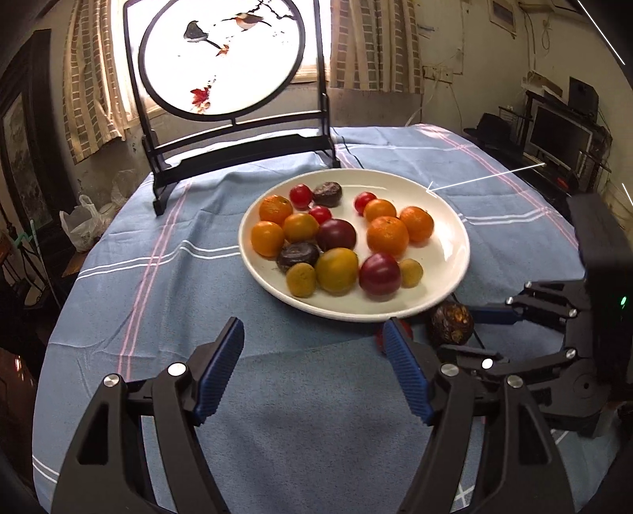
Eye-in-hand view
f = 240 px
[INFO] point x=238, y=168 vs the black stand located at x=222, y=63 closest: The black stand located at x=222, y=63
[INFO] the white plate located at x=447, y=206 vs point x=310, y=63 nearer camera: The white plate located at x=447, y=206
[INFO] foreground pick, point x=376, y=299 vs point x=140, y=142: Point x=376, y=299
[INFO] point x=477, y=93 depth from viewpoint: 90.0 cm
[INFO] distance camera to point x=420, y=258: 24.8 cm
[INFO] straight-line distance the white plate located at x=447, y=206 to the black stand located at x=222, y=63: 42.4 cm
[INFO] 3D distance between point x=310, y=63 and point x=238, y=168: 80.4 cm
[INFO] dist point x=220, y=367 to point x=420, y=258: 22.8 cm
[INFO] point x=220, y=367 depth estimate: 8.6 cm
